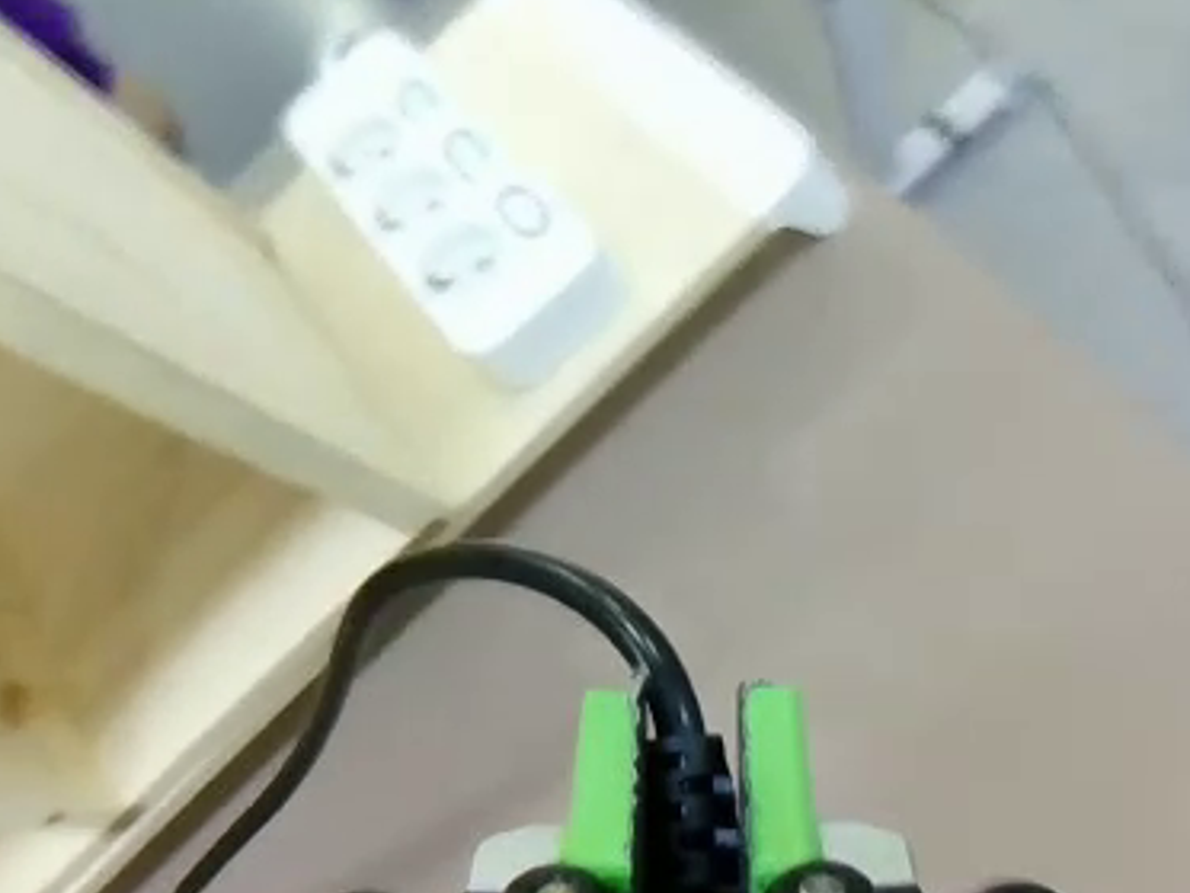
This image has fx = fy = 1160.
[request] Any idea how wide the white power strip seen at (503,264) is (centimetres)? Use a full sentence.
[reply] The white power strip seen at (503,264) measures 6.5 cm across.
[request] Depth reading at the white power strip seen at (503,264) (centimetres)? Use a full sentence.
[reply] Seen from the camera, the white power strip seen at (503,264) lies at a depth of 43.9 cm.
